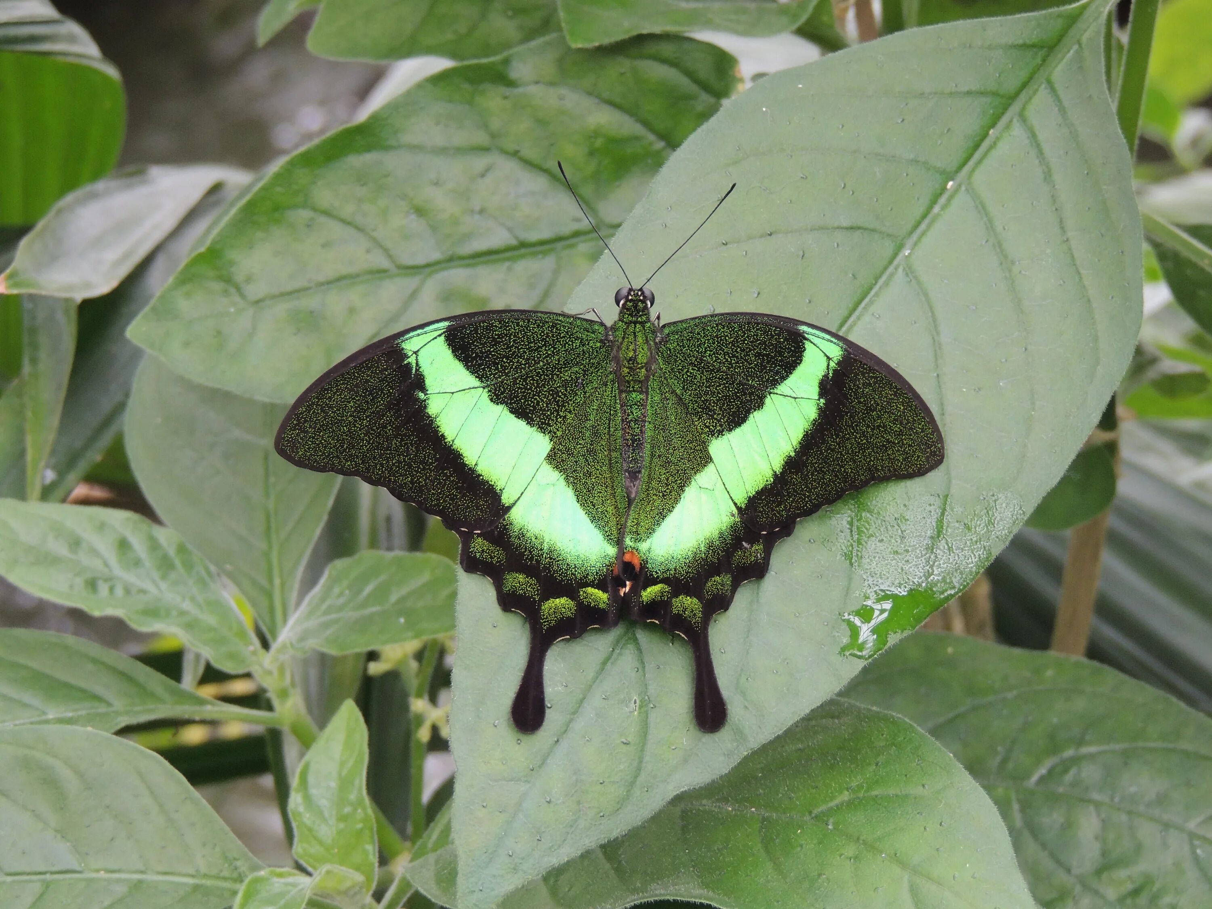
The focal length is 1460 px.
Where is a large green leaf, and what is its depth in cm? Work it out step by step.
Position in the image: (430, 207)
Edge pixels: (159, 353), (731, 57)
Size in the image = √((731 − 159)² + (353 − 57)²) = 644 px
True size ≈ 8.9 cm
Depth = focal length × true size ÷ size in the image = 1460 × 8.9 ÷ 644 = 20.2 cm
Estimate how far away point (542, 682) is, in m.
0.161
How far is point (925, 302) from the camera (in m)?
0.172
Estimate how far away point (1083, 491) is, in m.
0.222
